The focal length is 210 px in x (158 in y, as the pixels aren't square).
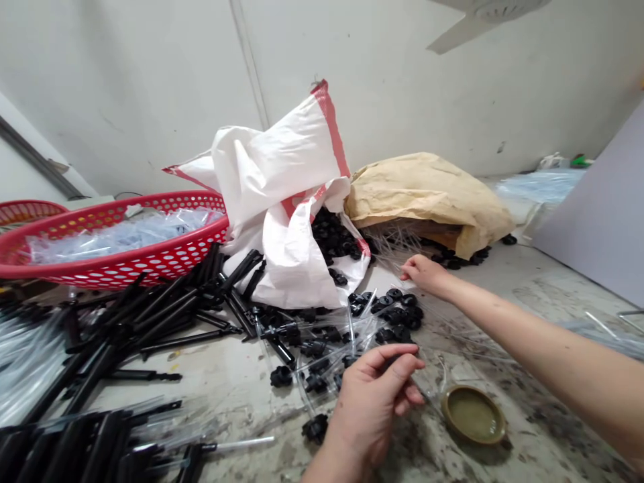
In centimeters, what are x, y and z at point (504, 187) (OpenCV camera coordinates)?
(84.9, -33.1, 93.6)

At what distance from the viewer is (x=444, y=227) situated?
1.818 feet

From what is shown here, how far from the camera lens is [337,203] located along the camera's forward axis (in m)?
0.508

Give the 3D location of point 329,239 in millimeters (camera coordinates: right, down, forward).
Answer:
(19, -4, 494)

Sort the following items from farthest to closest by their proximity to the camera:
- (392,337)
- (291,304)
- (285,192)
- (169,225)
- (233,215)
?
1. (169,225)
2. (233,215)
3. (285,192)
4. (291,304)
5. (392,337)

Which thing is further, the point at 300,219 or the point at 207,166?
the point at 207,166

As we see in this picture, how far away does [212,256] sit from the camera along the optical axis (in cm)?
44.8

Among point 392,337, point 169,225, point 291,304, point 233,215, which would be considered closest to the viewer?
point 392,337

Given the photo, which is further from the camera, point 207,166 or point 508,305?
point 207,166

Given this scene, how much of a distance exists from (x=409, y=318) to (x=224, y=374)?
29.3cm

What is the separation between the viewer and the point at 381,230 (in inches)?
21.21

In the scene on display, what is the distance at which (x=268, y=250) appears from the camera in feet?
1.091

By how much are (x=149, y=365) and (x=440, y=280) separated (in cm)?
45.1

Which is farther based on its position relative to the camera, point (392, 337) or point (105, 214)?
point (105, 214)

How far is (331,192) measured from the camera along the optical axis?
1.737 feet

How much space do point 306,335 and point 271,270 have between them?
0.151 metres

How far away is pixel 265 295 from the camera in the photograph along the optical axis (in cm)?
36.2

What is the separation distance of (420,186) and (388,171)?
0.357 feet

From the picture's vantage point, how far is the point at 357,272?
1.401 feet

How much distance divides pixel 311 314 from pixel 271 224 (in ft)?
0.684

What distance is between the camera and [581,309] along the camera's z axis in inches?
13.57

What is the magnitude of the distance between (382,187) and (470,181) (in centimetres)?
28.2

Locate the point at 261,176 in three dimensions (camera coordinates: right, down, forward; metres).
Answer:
(-0.109, -0.154, 0.399)
